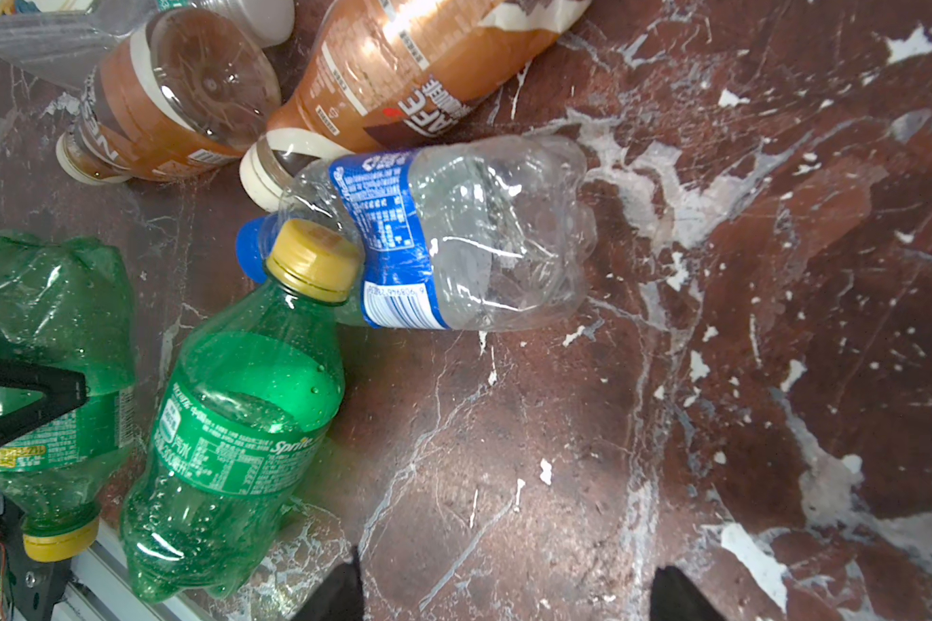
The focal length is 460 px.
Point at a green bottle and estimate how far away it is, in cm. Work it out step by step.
Position in the image: (256, 381)
Edges: (149, 601), (332, 231)
Size in the image = √((332 − 149)² + (601 − 231)²) = 413 px
True size ≈ 16.1 cm
Distance = focal length × true size ÷ size in the image = 460 × 16.1 ÷ 413 = 17.9 cm
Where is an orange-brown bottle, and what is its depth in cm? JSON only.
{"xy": [180, 93], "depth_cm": 19.0}
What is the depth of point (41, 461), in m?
0.207
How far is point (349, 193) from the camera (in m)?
0.164
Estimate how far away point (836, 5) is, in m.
0.147
